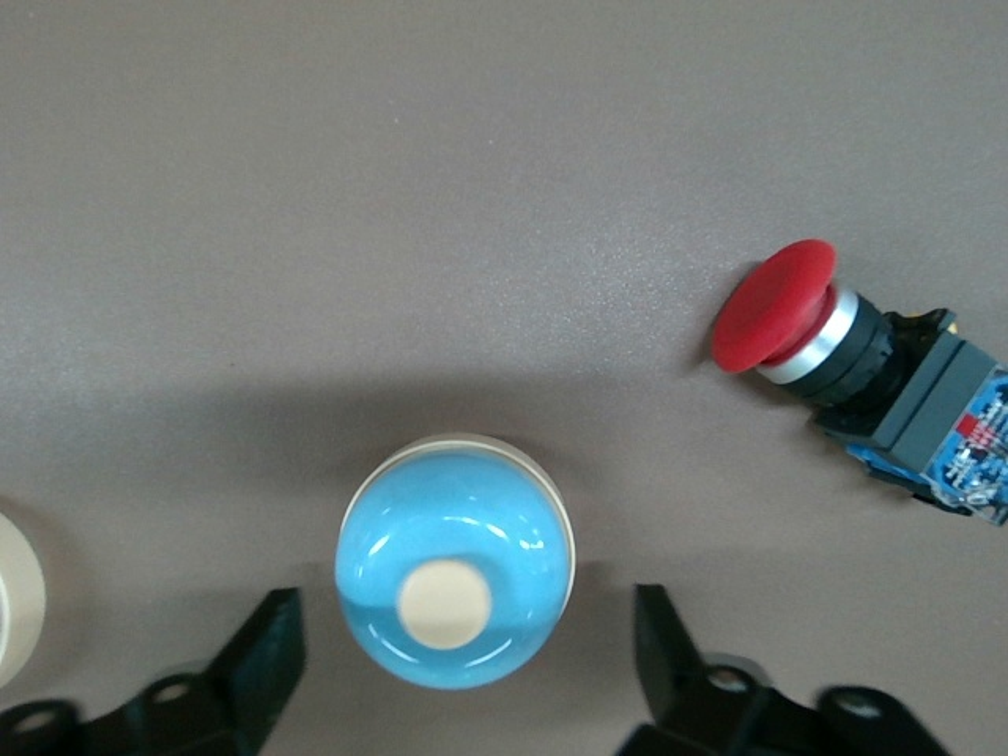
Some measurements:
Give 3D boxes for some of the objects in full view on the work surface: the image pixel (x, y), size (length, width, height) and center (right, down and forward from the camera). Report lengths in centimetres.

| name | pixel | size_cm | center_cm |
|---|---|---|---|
| red emergency stop button | [783, 304] | [3.3, 1.5, 3.7] | [6.3, -1.6, 14.7] |
| blue and white bowl | [455, 558] | [5.3, 5.3, 3.6] | [-1.0, 4.2, 15.1] |

